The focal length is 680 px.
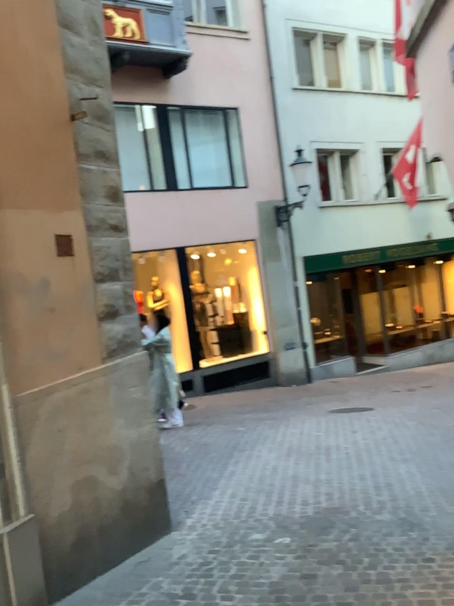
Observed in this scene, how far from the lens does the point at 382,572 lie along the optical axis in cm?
381

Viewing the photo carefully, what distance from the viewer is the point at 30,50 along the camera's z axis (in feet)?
13.4

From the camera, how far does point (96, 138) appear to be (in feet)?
15.5

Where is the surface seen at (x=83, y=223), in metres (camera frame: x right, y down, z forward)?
(-0.95, -0.53, 4.52)

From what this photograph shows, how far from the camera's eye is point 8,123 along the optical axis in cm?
384

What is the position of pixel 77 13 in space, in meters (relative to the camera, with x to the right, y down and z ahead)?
(-1.03, -2.00, 4.67)

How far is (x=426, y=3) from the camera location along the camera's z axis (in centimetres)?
488

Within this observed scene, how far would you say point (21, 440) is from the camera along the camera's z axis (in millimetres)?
3718

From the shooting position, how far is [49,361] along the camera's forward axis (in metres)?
4.03

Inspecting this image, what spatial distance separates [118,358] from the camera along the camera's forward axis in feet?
15.6

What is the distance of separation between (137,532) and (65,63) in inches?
127

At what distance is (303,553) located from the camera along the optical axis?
4249 millimetres

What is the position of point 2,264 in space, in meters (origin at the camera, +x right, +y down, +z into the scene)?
(-1.22, -0.21, 3.71)
